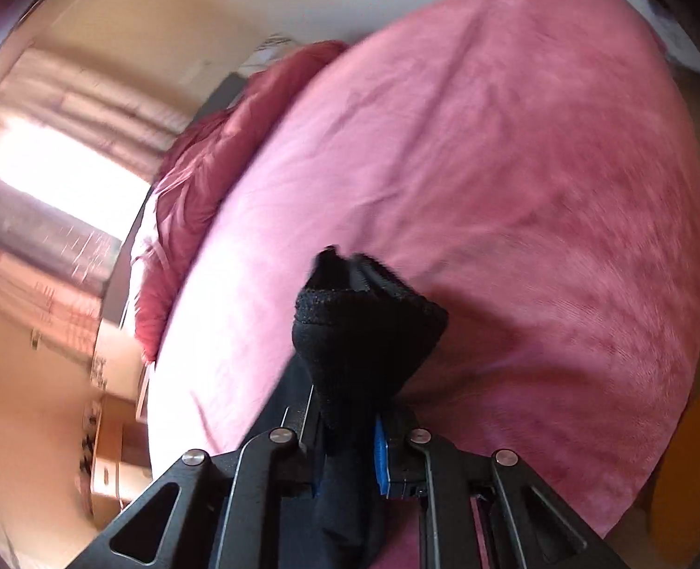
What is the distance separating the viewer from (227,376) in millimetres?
376

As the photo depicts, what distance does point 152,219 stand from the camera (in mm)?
1041

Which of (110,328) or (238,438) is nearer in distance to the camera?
(238,438)

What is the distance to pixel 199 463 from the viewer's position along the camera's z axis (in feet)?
0.191

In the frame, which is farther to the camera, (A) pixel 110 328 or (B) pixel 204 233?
(A) pixel 110 328

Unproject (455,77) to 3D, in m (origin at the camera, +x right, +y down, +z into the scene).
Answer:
(0.141, -0.279, 0.289)

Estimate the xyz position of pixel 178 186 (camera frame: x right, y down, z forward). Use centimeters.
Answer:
(-77.5, -46.3, 107.9)

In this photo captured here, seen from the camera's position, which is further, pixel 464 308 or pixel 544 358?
pixel 464 308

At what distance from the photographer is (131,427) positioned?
5.352 ft

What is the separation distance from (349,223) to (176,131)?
1.847m

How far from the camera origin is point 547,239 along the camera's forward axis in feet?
0.498

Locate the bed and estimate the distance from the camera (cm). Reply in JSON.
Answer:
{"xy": [535, 189], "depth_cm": 16.9}

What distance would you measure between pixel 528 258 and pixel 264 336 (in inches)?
11.65

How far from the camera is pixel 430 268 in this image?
8.34 inches

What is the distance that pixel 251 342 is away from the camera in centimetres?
36.0

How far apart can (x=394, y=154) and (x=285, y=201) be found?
9.36 inches

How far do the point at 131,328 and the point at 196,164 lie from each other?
0.802 m

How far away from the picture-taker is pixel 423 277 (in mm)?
212

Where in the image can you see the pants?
(363, 343)
